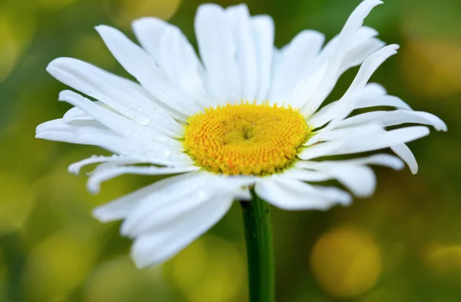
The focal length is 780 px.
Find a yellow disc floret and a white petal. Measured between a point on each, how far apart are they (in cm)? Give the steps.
Yellow disc floret: pixel (245, 138), depth ≈ 11.7 cm
White petal: pixel (112, 142), depth ≈ 10.3 cm
Difference in the image plane ≈ 1.8 cm
Depth difference = 11.7 - 10.3 = 1.4 cm
Distance = sqrt(difference in the image plane^2 + depth difference^2) = sqrt(1.8^2 + 1.4^2) = 2.3 cm
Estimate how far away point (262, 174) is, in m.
0.107
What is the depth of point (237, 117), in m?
0.125
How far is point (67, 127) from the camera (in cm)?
10.8
